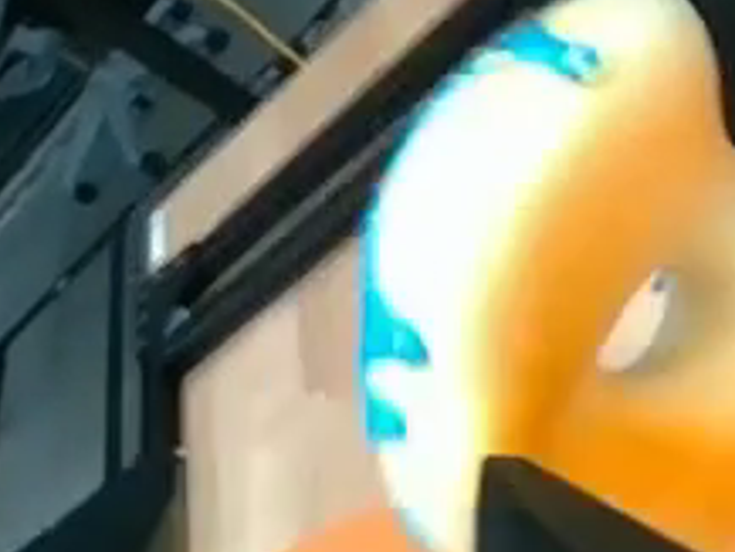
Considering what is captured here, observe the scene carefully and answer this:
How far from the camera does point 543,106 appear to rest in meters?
0.129

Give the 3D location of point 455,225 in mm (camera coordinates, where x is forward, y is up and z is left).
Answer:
(126, 6, -9)

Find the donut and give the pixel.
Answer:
(658,306)

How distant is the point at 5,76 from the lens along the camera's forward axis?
302.2 cm

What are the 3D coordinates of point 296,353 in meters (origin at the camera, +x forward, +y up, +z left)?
(0.597, -0.043, 0.040)

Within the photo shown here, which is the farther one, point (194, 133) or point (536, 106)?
point (194, 133)

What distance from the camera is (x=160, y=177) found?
3.038m

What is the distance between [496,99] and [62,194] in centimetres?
355.4

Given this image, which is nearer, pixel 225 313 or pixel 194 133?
pixel 225 313

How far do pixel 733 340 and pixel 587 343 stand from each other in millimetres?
27

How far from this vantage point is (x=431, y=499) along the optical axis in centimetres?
12.7

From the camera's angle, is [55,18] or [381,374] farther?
[55,18]

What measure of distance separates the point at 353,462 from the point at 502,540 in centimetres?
42.8

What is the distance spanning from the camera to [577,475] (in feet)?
0.445

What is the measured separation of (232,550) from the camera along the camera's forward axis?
0.557m

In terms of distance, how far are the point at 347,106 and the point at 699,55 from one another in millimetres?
523

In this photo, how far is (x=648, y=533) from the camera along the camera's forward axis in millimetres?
89

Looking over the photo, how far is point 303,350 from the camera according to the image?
1.947 ft
